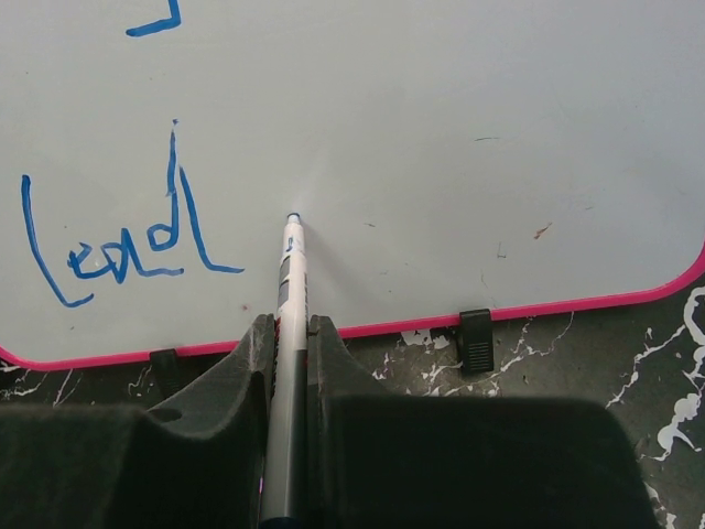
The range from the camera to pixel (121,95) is 166 mm.
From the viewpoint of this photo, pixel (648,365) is 228 mm away.
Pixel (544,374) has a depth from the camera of 233 mm.
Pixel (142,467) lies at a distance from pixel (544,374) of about 224 mm.
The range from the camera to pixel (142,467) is 40 mm.
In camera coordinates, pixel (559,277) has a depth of 206 mm.
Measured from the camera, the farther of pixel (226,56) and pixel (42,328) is pixel (42,328).
